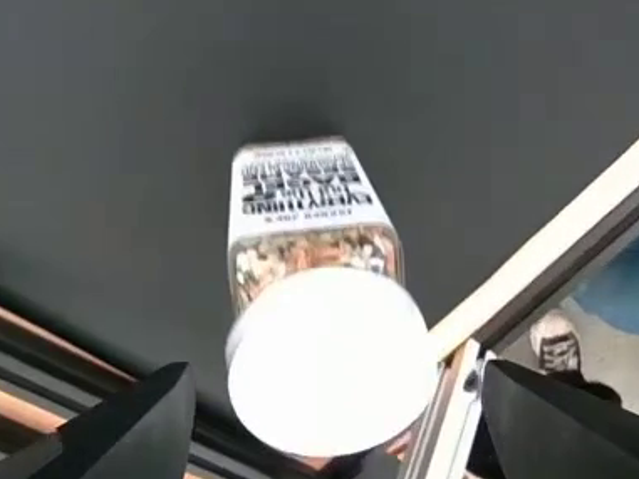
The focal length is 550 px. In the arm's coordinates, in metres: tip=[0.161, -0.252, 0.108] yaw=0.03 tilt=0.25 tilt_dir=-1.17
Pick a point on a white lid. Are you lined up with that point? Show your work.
White lid: at (326, 359)
Where the gripper would land: (326, 367)
Offset right in the image ≈ 0.000 m
Offset up in the image ≈ 0.002 m
Image right, in the arm's axes = (cos(yaw), sin(yaw)) = (cos(0.03), sin(0.03)) = (1.000, 0.030)
Image up, in the arm's axes = (-sin(yaw), cos(yaw)) = (-0.030, 1.000)
Move = offset right × image right + offset up × image up = 0.000 × (1.000, 0.030) + 0.002 × (-0.030, 1.000) = (0.000, 0.002) m
New position = tip + move = (0.161, -0.252) + (0.000, 0.002) = (0.161, -0.250) m
Length of the move = √(0.000² + 0.002²) = 0.002 m
Lined up (within 0.02 m)? 0.002 < 0.02, so yes
